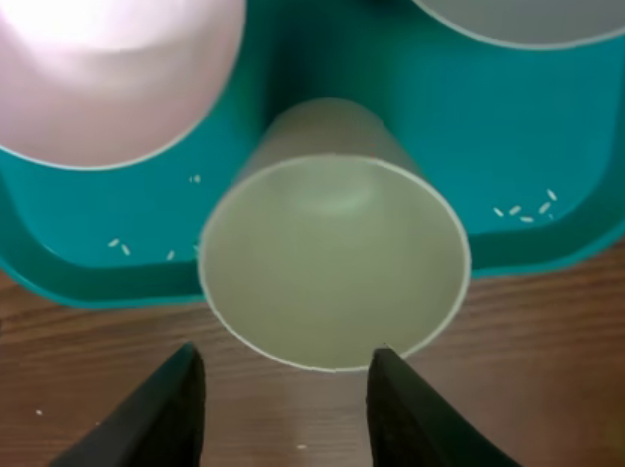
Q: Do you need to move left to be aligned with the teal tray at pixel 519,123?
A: Nope.
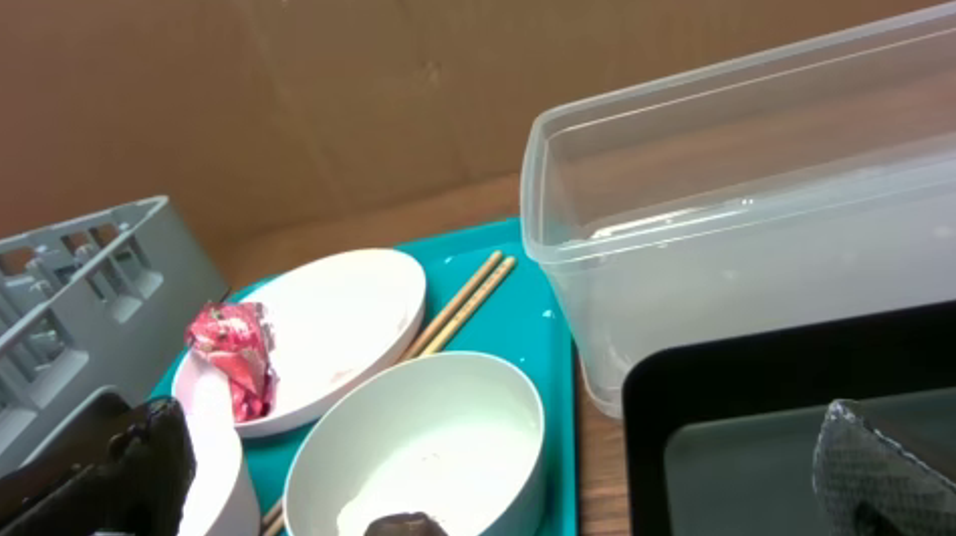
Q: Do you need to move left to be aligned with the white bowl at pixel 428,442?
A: Yep.
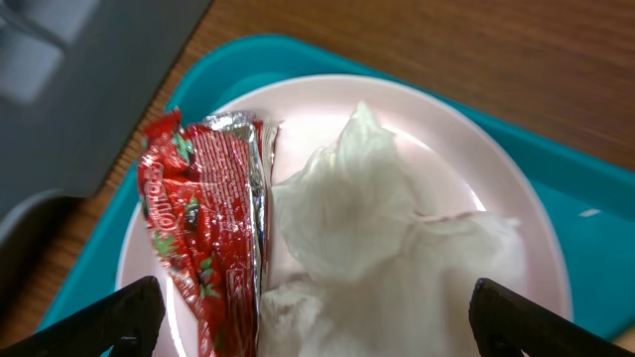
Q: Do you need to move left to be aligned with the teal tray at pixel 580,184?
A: Nope.
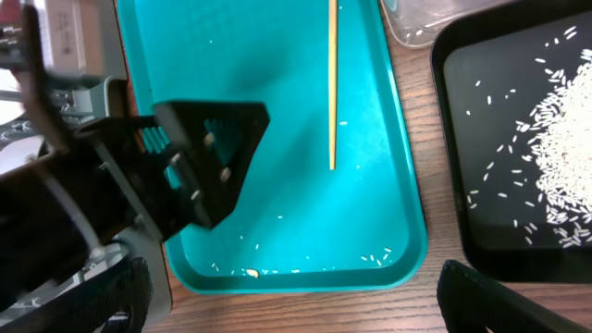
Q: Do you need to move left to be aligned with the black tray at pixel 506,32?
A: Nope.
